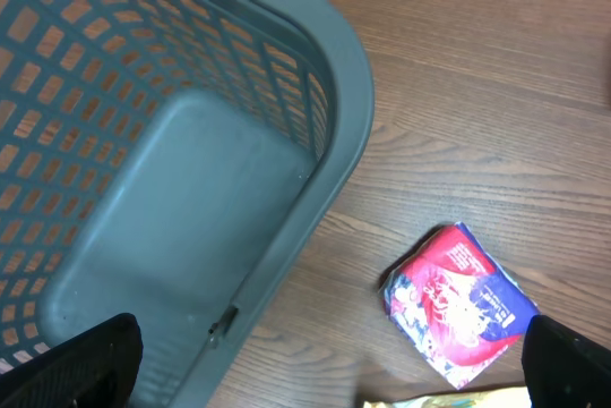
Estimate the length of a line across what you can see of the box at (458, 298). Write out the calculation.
Actual span ≈ 12.1 cm
Edge pixels: (411, 341), (497, 264)
Apparent span = √((497 − 411)² + (341 − 264)²) = 115 px
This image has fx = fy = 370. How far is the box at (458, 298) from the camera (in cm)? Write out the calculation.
Distance from the camera = focal length × actual span ÷ apparent span = 370 × 12.1 ÷ 115 = 38.9 cm
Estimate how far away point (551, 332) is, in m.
0.08
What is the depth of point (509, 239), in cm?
43.8
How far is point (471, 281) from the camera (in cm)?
38.0
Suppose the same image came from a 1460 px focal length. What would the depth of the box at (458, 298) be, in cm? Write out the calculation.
Distance from the camera = focal length × actual span ÷ apparent span = 1460 × 12.1 ÷ 115 = 153.6 cm
